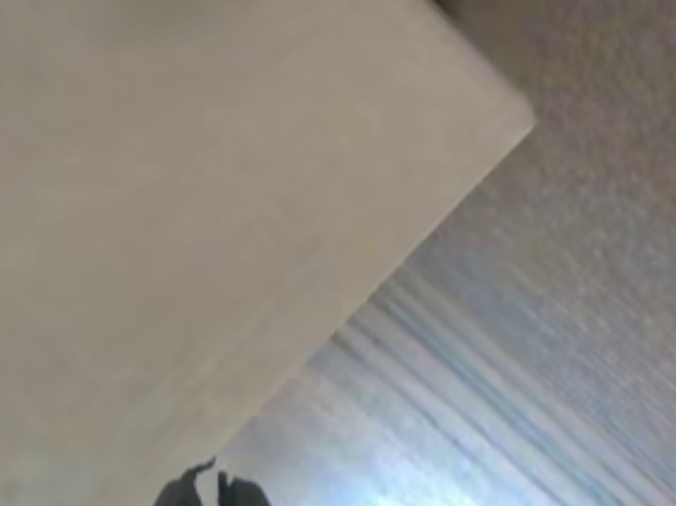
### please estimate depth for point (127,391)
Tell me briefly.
15.1 cm, roughly.

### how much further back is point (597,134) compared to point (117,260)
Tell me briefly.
About 10.7 cm further away.

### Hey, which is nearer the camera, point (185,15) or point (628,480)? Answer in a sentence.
The nearer one is point (185,15).

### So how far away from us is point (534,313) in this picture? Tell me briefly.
27.2 cm, roughly.

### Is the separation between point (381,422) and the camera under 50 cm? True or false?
true

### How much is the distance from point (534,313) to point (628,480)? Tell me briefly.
Close to 7.0 cm.

